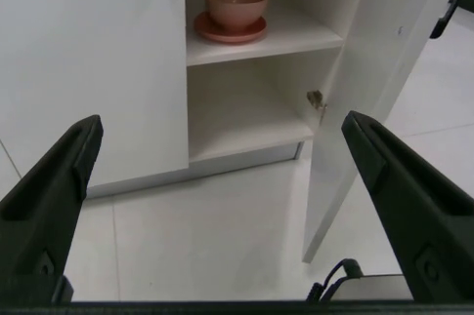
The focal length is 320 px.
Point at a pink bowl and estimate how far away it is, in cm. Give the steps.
Location: (235, 13)
Opposite edges: (208, 8), (265, 8)
Apparent span = 265 - 208 = 57 px
Actual span ≈ 12.3 cm
Distance from the camera = focal length · actual span / apparent span = 320 · 12.3 / 57 = 69.1 cm
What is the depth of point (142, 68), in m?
0.61
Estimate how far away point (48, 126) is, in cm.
63.7
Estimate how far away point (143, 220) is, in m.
0.82
